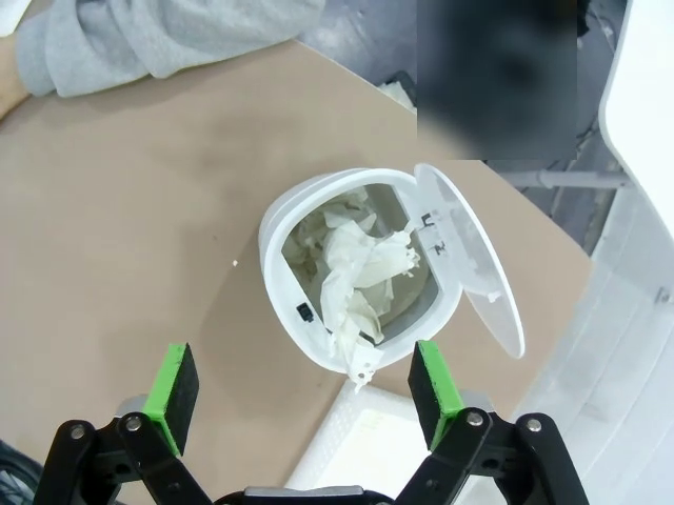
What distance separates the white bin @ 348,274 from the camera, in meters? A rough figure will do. 0.27 meters
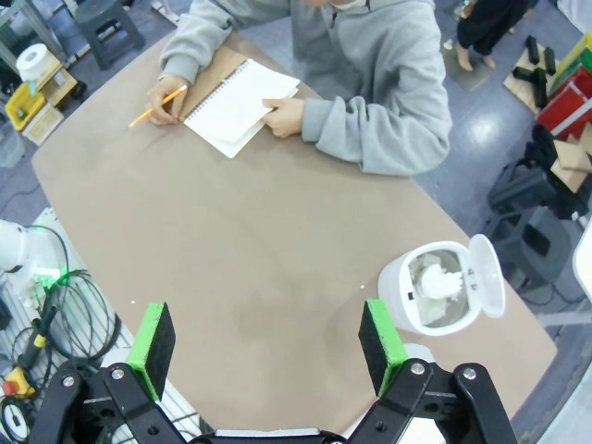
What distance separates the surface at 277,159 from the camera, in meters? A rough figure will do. 0.64 meters
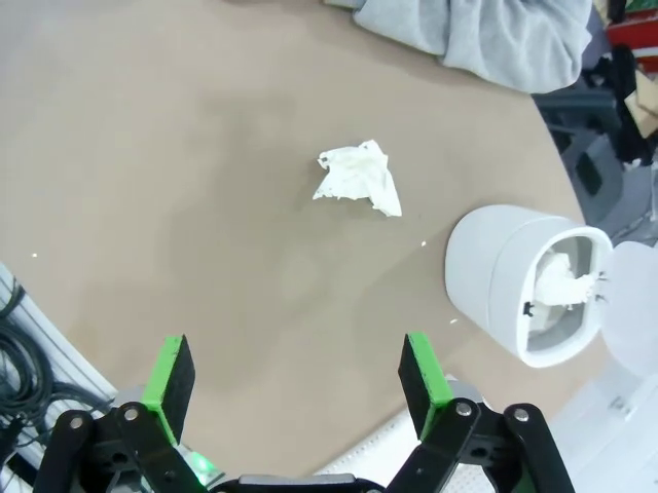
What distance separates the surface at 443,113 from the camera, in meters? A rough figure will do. 0.36 meters
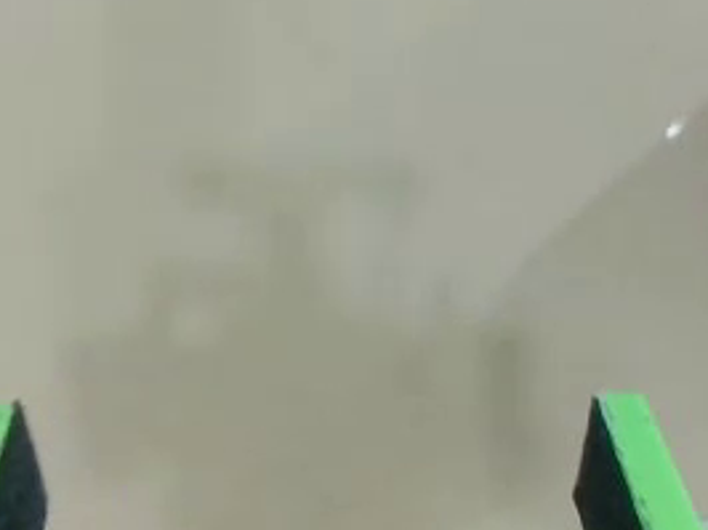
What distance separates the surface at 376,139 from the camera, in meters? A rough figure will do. 0.34 meters
